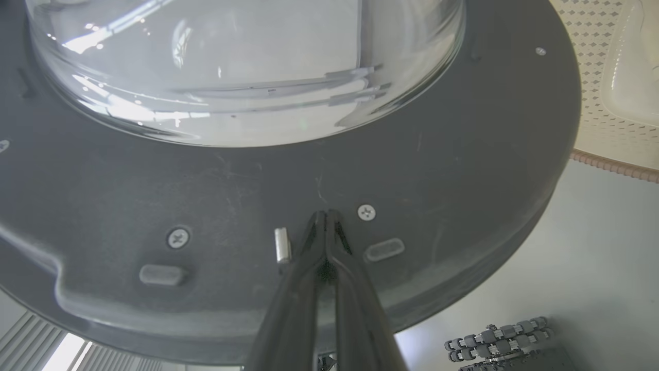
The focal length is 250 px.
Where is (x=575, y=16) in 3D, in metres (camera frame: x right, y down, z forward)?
(0.282, -0.195, 0.278)

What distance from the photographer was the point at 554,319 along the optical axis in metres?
0.458

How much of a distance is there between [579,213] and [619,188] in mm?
75

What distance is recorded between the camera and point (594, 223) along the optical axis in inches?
15.60

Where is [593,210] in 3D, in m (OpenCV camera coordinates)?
(0.422, 0.039, 0.397)

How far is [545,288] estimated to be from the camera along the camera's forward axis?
479mm

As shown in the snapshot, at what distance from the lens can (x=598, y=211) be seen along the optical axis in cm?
38.8

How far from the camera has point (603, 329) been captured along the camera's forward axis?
0.378 meters

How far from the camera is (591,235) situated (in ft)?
1.312

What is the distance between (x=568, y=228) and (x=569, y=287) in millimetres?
105

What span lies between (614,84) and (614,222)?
202mm

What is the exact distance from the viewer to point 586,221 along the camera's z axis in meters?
0.408

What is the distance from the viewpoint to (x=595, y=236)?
1.293 feet

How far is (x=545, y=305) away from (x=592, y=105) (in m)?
0.377

